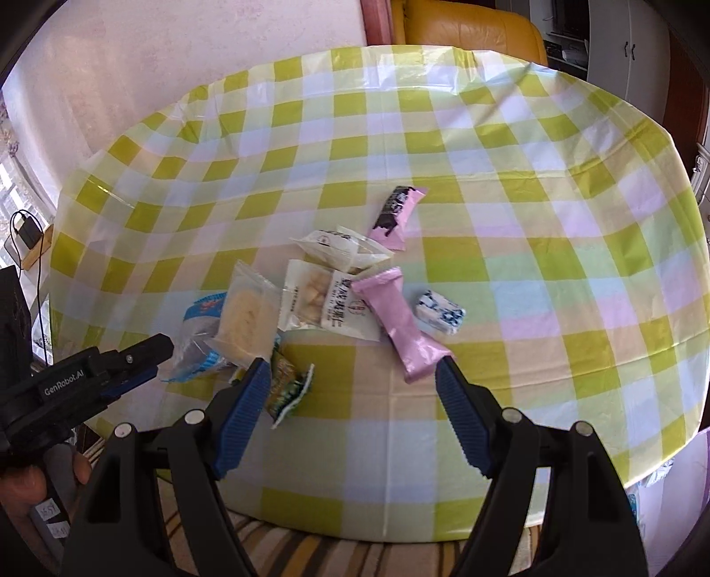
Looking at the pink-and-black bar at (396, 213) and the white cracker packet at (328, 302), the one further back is the pink-and-black bar.
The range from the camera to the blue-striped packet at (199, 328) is 17.5 cm.
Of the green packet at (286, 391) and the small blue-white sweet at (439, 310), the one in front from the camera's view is the green packet.
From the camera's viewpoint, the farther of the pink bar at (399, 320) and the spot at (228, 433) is the pink bar at (399, 320).
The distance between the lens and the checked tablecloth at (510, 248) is 23.3 cm.
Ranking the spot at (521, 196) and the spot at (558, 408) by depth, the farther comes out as the spot at (521, 196).
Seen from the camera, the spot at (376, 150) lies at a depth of 35.8 cm.
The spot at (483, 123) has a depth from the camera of 33.1 cm.
